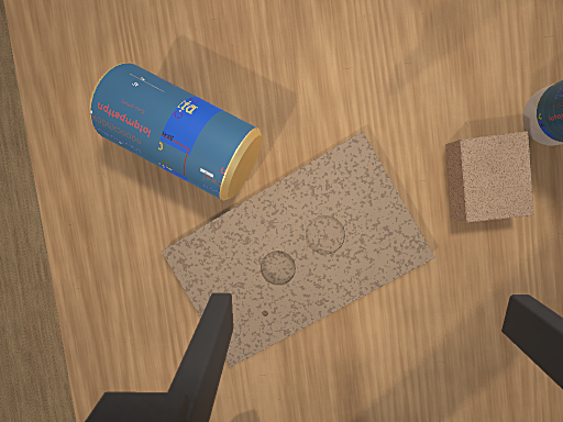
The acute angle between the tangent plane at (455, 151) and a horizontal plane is 89°.
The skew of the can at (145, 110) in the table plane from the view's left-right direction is 28°.
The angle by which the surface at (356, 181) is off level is 0°.
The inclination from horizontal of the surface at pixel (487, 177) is 0°.
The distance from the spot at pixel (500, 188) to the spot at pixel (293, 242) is 6.9 inches.
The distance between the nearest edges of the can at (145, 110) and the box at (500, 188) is 6.3 inches.
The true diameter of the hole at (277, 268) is 1.3 inches.
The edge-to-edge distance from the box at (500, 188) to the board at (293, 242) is 1.3 inches.
